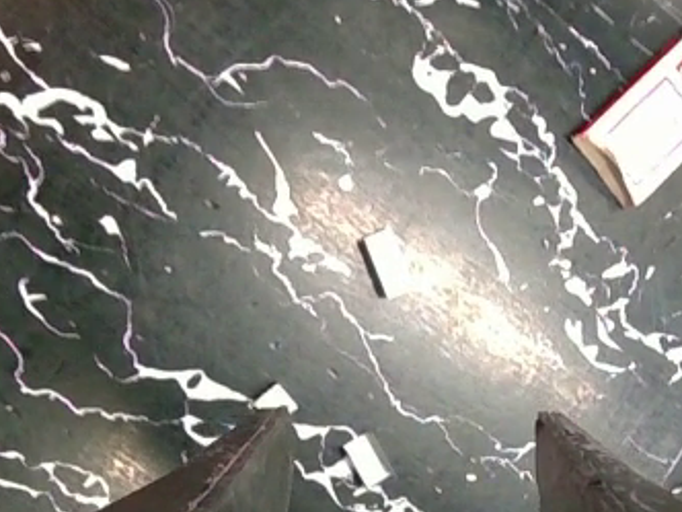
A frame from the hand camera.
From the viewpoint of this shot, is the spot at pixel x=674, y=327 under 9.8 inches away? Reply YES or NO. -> NO
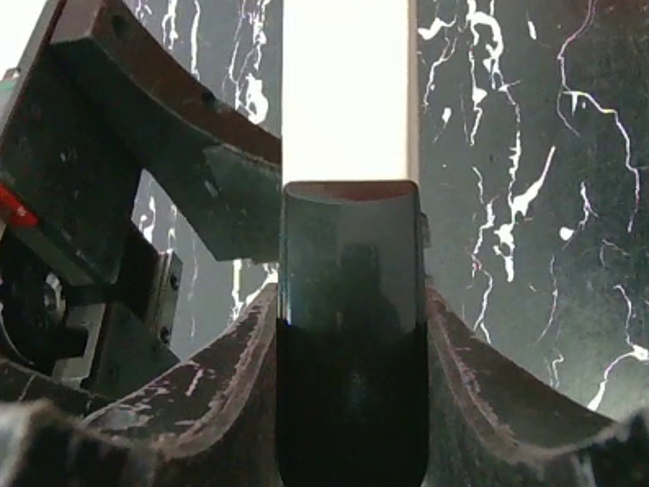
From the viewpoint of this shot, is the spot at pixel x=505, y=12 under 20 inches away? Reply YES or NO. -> YES
